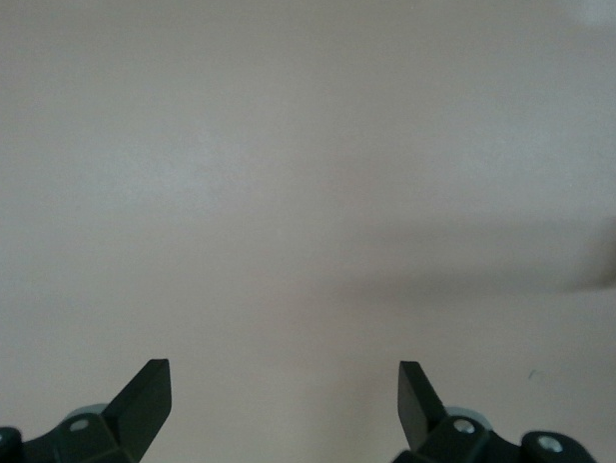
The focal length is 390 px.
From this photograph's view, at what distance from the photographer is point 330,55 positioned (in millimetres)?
608

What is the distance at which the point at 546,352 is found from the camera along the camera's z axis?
2.137 feet

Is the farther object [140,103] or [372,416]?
[372,416]

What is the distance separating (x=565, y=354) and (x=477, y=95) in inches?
18.12

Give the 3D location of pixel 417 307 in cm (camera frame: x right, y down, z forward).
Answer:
(18.3, 12.7, 64.4)

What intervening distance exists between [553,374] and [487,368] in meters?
0.115

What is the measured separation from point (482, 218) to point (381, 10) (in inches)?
14.41

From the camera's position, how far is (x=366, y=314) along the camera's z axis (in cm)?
64.5

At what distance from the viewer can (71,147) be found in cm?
61.9

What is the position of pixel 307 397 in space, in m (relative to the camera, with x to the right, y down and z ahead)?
(-0.002, 0.284, 0.657)

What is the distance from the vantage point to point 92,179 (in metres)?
0.623

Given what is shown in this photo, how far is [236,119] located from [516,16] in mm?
468

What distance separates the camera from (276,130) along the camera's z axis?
0.618 meters

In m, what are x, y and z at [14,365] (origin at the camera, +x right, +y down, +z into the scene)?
(-0.499, 0.228, 0.650)

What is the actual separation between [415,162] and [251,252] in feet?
0.997

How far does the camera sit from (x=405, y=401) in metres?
0.147

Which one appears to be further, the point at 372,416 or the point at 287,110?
the point at 372,416

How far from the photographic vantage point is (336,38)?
23.86 inches

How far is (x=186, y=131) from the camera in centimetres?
61.8

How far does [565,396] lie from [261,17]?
2.650ft
